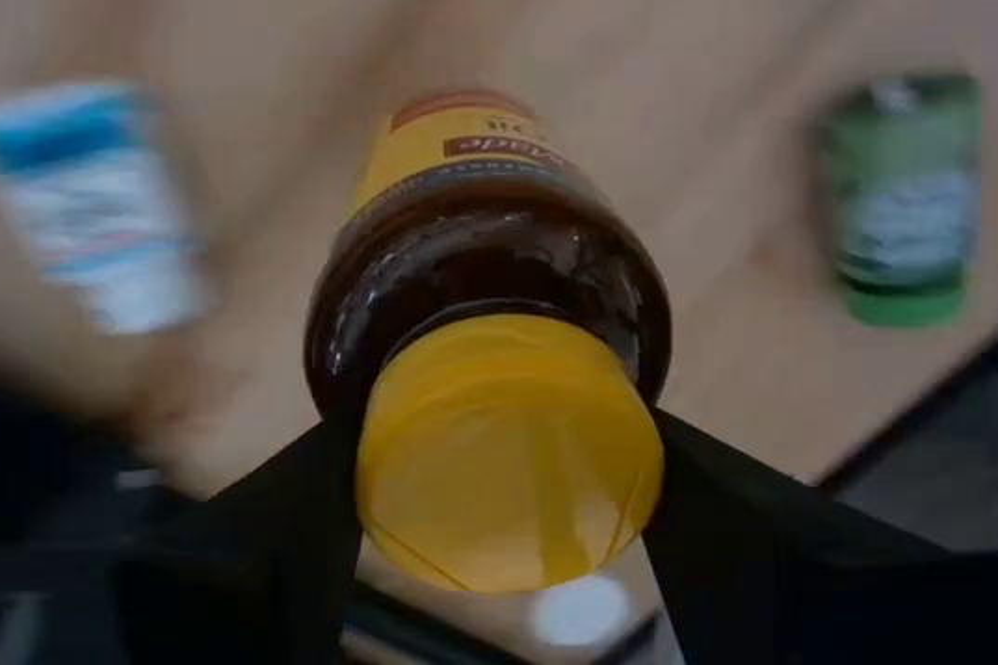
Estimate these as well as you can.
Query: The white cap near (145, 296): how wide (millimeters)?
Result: about 24 mm
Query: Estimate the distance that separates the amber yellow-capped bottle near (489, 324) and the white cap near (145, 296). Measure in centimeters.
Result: about 17.2 cm
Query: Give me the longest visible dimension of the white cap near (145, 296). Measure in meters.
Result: about 0.040 m
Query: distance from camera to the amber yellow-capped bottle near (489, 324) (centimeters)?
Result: about 9.1 cm
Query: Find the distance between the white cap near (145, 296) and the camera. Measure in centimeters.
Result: about 21.7 cm
